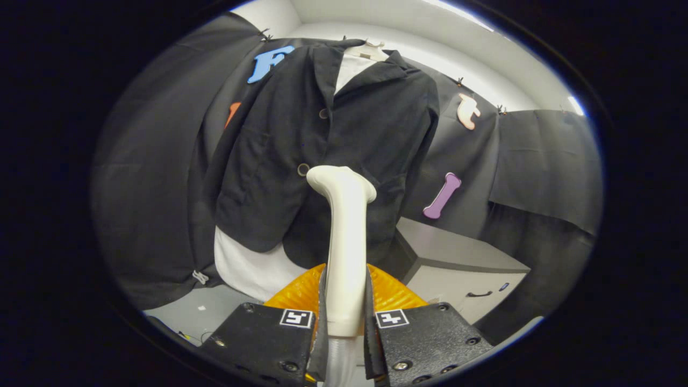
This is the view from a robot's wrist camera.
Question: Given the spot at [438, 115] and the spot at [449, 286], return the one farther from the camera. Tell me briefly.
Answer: The spot at [438, 115], by depth.

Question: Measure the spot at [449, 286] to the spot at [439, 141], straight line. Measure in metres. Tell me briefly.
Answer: Looks like 0.792m.

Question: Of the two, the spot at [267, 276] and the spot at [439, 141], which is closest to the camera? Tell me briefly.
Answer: The nearer one is the spot at [267, 276].

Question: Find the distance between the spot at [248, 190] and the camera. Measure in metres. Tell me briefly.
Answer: I'd estimate 0.277m.

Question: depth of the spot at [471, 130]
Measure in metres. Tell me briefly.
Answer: Roughly 0.756m.

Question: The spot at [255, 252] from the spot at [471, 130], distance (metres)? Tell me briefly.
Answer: I'd say 1.172m.

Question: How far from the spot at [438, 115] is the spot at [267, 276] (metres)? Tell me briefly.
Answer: Somewhere around 0.543m.

